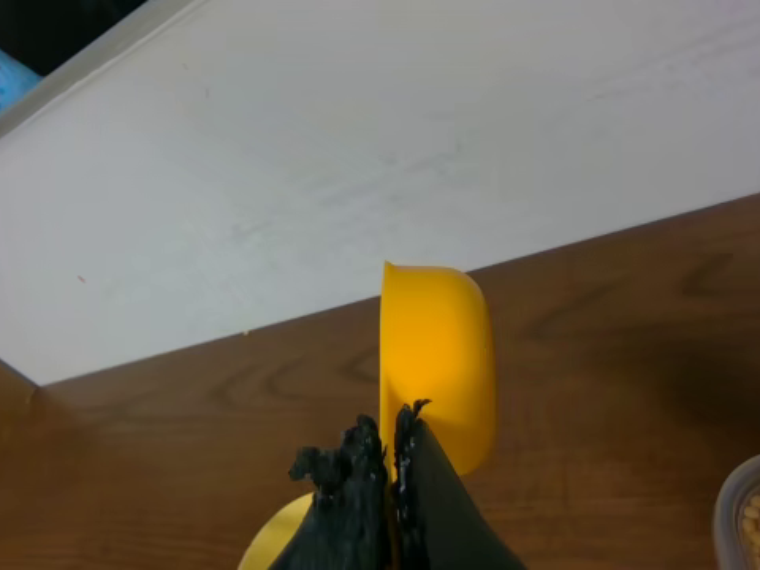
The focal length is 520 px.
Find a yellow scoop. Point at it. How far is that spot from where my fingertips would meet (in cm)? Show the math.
Where the fingertips would meet: at (372, 471), depth ≈ 9.5 cm
Yellow scoop: at (437, 357), depth ≈ 11.0 cm
Ahead = object depth - fingertip depth = 11.0 - 9.5 = 1.5 cm
Right of the fingertips ≈ 1.4 cm
Down from the fingertips ≈ -1.9 cm
Distance = √(ahead² + right² + down²) = √(1.5² + 1.4² + (-1.9)²) = 2.8 cm
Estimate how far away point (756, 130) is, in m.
0.425
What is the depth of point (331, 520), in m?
0.066
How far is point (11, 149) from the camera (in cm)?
57.1
